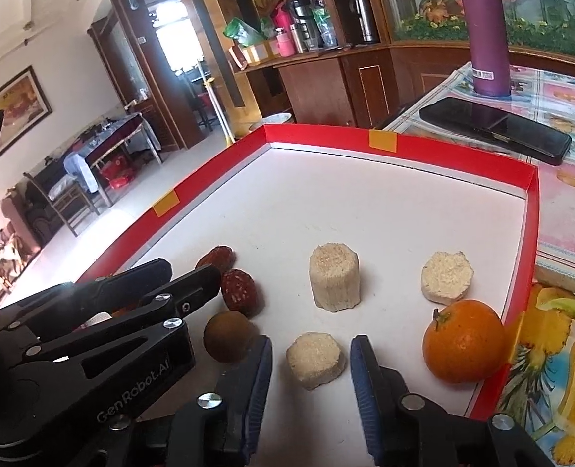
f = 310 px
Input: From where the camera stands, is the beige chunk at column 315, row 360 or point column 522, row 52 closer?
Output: the beige chunk at column 315, row 360
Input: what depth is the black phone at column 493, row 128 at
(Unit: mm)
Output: 242 mm
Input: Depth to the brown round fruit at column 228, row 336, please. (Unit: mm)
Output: 134 mm
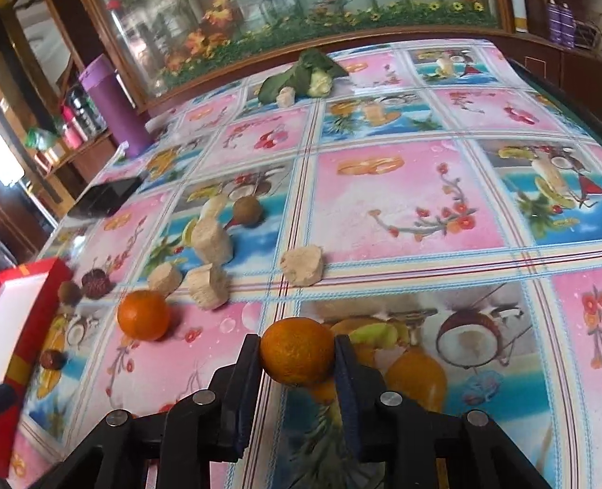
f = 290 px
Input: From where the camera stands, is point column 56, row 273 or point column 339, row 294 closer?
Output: point column 339, row 294
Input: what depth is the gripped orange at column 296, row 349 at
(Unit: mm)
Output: 102 mm
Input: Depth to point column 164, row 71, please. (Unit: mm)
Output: 1178 mm
